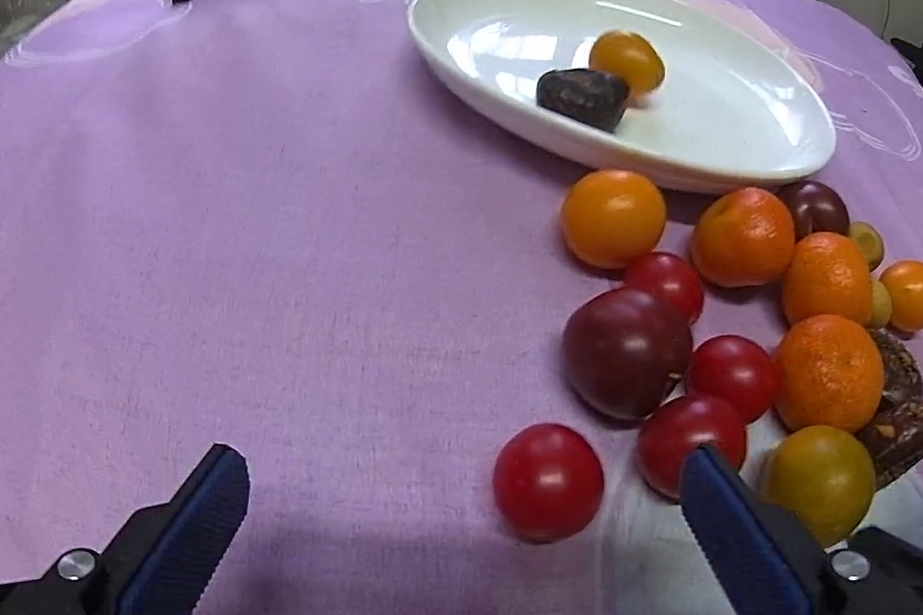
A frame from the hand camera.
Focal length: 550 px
How wide is the red cherry tomato at 547,476, so I know how far to open the claw, in inches? Return JSON. Answer: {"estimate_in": 1.1}
How far is it from the dark round fruit at 627,347 over to the red cherry tomato at 547,476, in inches? Return JSON. Answer: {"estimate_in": 1.7}
depth of the dark wrinkled fruit at 592,99
In inches, please. Return JSON. Answer: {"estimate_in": 9.2}
